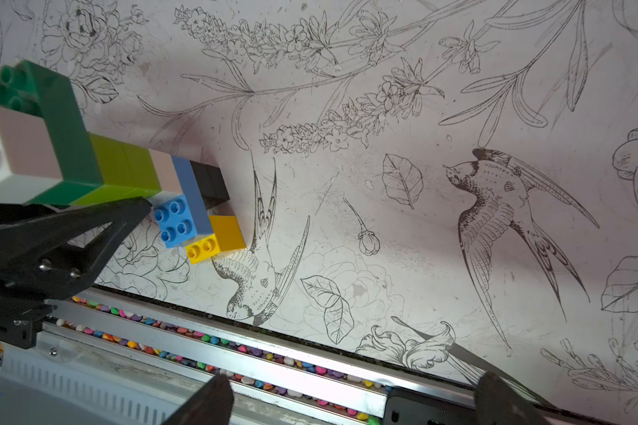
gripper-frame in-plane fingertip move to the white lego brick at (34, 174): 15.6 centimetres to the left; 5.4 centimetres up
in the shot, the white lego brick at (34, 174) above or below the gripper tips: above
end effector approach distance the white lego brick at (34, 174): 6.6 centimetres
